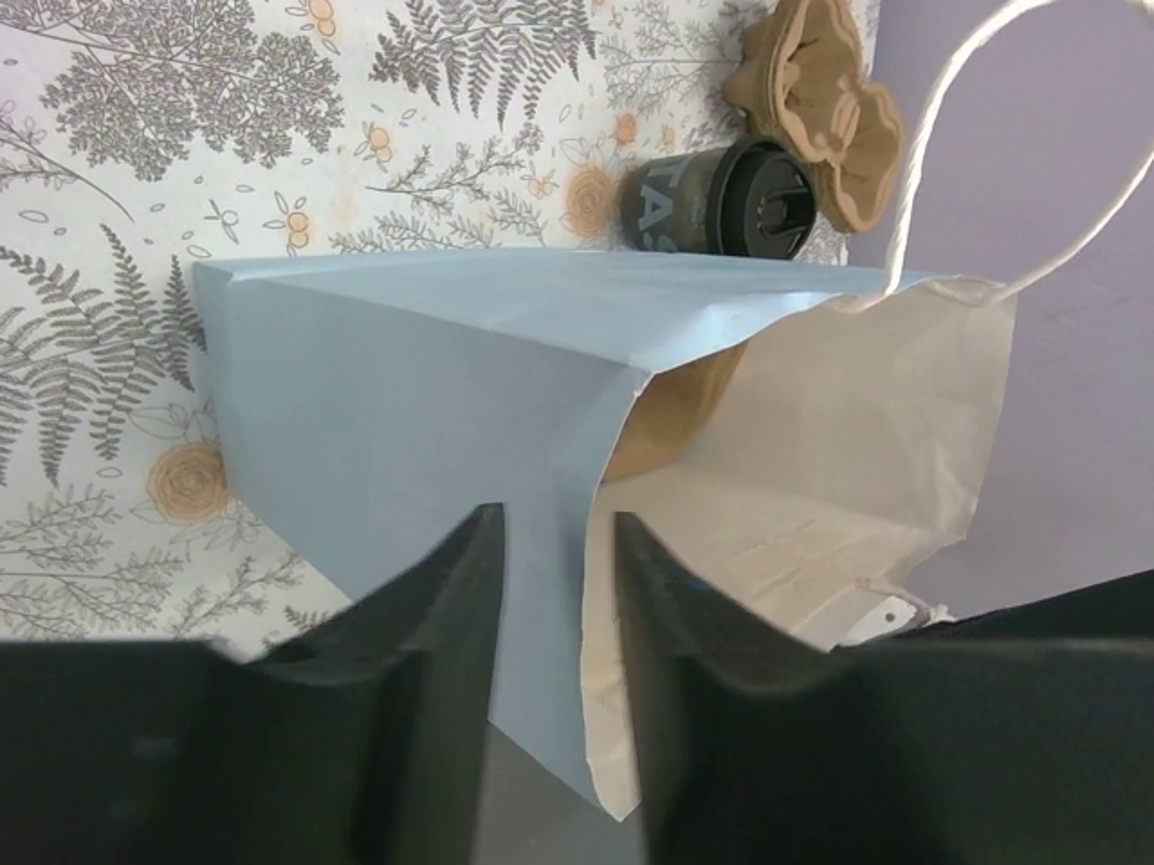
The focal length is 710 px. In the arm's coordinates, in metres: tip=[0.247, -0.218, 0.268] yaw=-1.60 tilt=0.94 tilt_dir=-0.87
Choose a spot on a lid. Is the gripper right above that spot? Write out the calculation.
Lid: pixel (763, 202)
Going straight down, the gripper lands at: (543, 518)
Offset right in the picture ≈ 0.295 m
Offset up in the picture ≈ 0.069 m
Picture right, in the arm's axes = (cos(yaw), sin(yaw)) = (cos(-1.60), sin(-1.60)) = (-0.029, -1.000)
Picture up, in the arm's axes = (-sin(yaw), cos(yaw)) = (1.000, -0.029)
Move = offset right * picture right + offset up * picture up = 0.295 * (-0.029, -1.000) + 0.069 * (1.000, -0.029) = (0.060, -0.297) m
Goal = tip + move = (0.247, -0.218) + (0.060, -0.297) = (0.307, -0.515) m
Length of the move = sqrt(0.060^2 + (-0.297)^2) = 0.303 m
Lined up (within 0.02 m)? 0.303 >= 0.02, so no
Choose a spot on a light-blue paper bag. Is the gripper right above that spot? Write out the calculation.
Light-blue paper bag: pixel (402, 388)
Going straight down, the gripper lands at: (543, 518)
Offset right in the picture ≈ 0.003 m
Offset up in the picture ≈ 0.018 m
Picture right, in the arm's axes = (cos(yaw), sin(yaw)) = (cos(-1.60), sin(-1.60)) = (-0.029, -1.000)
Picture up, in the arm's axes = (-sin(yaw), cos(yaw)) = (1.000, -0.029)
Move = offset right * picture right + offset up * picture up = 0.003 * (-0.029, -1.000) + 0.018 * (1.000, -0.029) = (0.018, -0.004) m
Goal = tip + move = (0.247, -0.218) + (0.018, -0.004) = (0.265, -0.222) m
Length of the move = sqrt(0.018^2 + (-0.004)^2) = 0.018 m
Lined up (within 0.02 m)? 0.018 < 0.02, so yes
